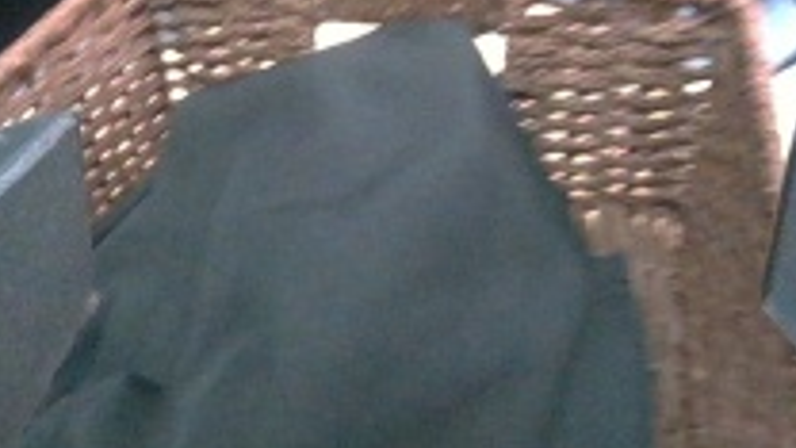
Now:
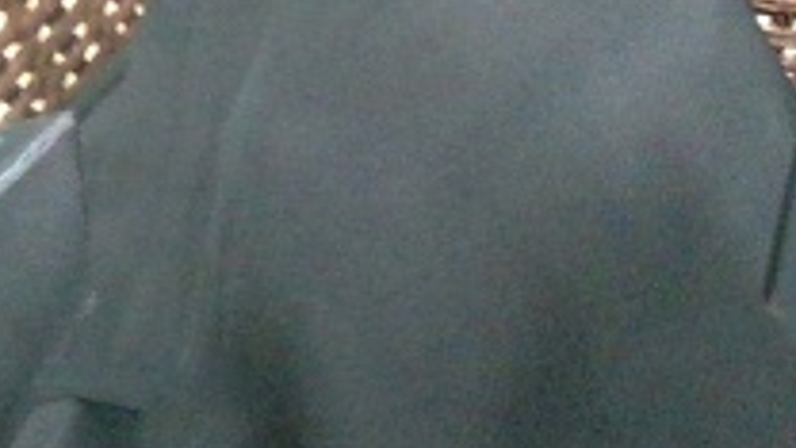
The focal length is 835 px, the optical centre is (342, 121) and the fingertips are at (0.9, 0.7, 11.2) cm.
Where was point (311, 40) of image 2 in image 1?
[263, 163]
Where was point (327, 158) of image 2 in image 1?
[273, 224]
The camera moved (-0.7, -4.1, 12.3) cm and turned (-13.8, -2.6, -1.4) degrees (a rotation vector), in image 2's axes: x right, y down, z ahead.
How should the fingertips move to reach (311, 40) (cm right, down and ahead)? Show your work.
In image 1: (263, 163)
Lens distortion: small
Without the rotation = (263, 163) rotated by (13.8, 2.6, 1.4) degrees = (302, -41)
Disparity in y = -41 - 40 = -81 px
Pixels from centre = -41 - 121 = -162 px
Depth = (focal length * move down - pixels from centre * move ahead) / disparity = (835 * (-4.1) - (-162) * 12.3) / (-81) = (-3423.5 - (-1992.6)) / (-81) = -1430.9 / (-81) = 17.7 cm
Right of the camera = (x - centre x) * depth / focal length = (311 - 342) * 17.7 / 835 = -0.7 cm
Down from the camera = (y - centre y) * depth / focal length = (40 - 121) * 17.7 / 835 = -1.7 cm
Offset = (right, down, depth) - fingertips = (-0.7, -1.7, 17.7) - (0.9, 0.7, 11.2) = (-1.6, -2.4, 6.5) cm
Between the fingers? no
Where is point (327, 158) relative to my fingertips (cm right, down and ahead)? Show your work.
In image 1: (273, 224)
Lens distortion: small
Without the rotation = (273, 224) rotated by (13.8, 2.6, 1.4) degrees = (311, 21)
Disparity in y = 21 - 158 = -137 px
Pixels from centre = 21 - 121 = -100 px
Depth = (focal length * move down - pixels from centre * move ahead) / disparity = (835 * (-4.1) - (-100) * 12.3) / (-137) = (-3423.5 - (-1230)) / (-137) = -2193.5 / (-137) = 16.0 cm
Right of the camera = (x - centre x) * depth / focal length = (327 - 342) * 16.0 / 835 = -0.3 cm
Down from the camera = (y - centre y) * depth / focal length = (158 - 121) * 16.0 / 835 = 0.7 cm
Offset = (right, down, depth) - fingertips = (-0.3, 0.7, 16.0) - (0.9, 0.7, 11.2) = (-1.2, 0.0, 4.8) cm
Between the fingers? no
